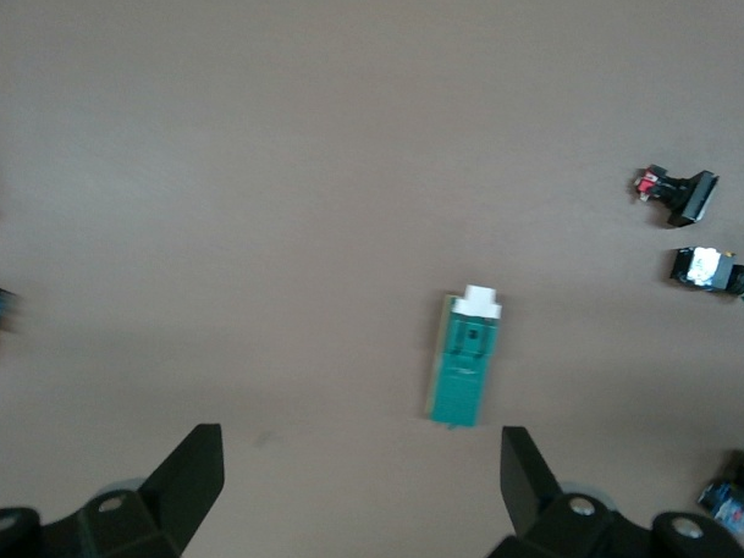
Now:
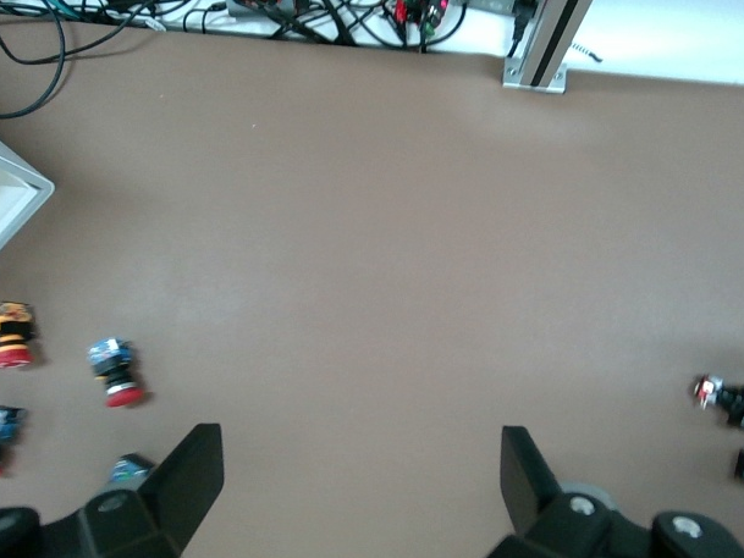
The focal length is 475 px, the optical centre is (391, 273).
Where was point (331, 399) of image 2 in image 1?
[218, 209]
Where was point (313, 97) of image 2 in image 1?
out of view
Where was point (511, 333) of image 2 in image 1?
[430, 125]
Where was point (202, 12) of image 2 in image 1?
out of view
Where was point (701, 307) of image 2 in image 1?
[653, 90]
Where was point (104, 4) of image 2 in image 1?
out of view
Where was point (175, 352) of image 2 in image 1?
[18, 160]
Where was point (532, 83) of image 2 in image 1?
out of view
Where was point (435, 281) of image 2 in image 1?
[338, 63]
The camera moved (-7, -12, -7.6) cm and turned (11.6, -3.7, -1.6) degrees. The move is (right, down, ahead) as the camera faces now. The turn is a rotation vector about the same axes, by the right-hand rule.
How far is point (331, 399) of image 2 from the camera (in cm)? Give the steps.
In image 1: (218, 209)
Lens distortion: small
Corrected for the turn = (218, 209) rotated by (-11.6, 3.7, 1.6) degrees = (254, 302)
Parallax in y = 302 - 399 = -97 px
Pixels from centre = 302 - 273 = 29 px
Depth = (focal length * move down - pixels from centre * move ahead) / parallax = (475 * (-12) - 29 * (-7.6)) / (-97) = (-5700 - (-220.4)) / (-97) = -5479.6 / (-97) = 56.5 cm
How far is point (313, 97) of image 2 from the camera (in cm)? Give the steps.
In image 1: out of view, so can't triangulate
Depth by eye ~ 62.5 cm
